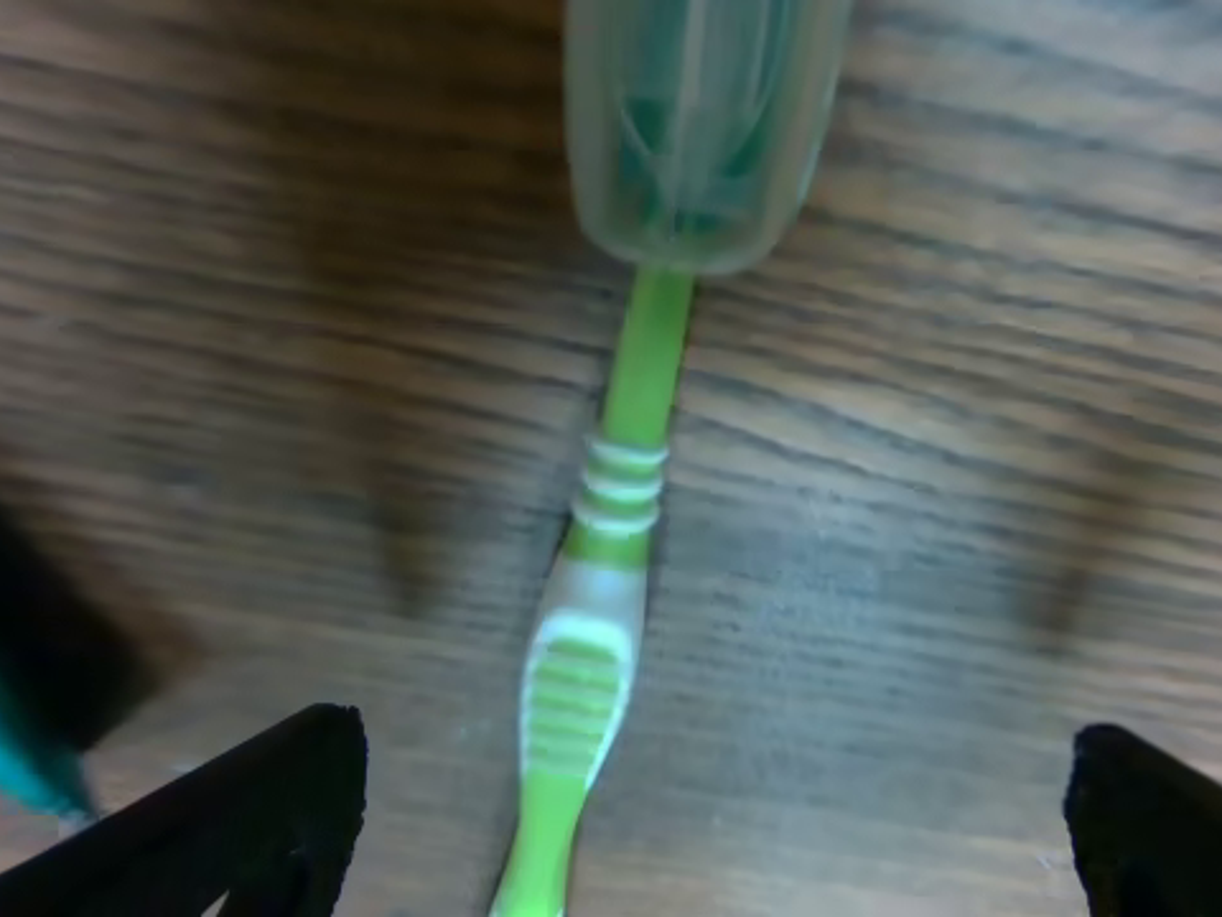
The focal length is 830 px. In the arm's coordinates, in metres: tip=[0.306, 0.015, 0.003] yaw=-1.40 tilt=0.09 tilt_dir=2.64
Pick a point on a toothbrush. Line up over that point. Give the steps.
Toothbrush: pixel (596, 635)
Spot straight below the gripper: (712, 668)
Gap right in the picture ≈ -0.012 m
Gap up in the picture ≈ 0.015 m
Picture right, in the arm's axes = (cos(yaw), sin(yaw)) = (cos(-1.40), sin(-1.40)) = (0.170, -0.985)
Picture up, in the arm's axes = (-sin(yaw), cos(yaw)) = (0.985, 0.170)
Move = gap right × picture right + gap up × picture up = -0.012 × (0.170, -0.985) + 0.015 × (0.985, 0.170) = (0.013, 0.014) m
Target = tip + move = (0.306, 0.015) + (0.013, 0.014) = (0.319, 0.029) m
Length of the move = √(0.013² + 0.014²) = 0.019 m
Lined up to begin with (within 0.02 m)? 0.019 < 0.02, so yes
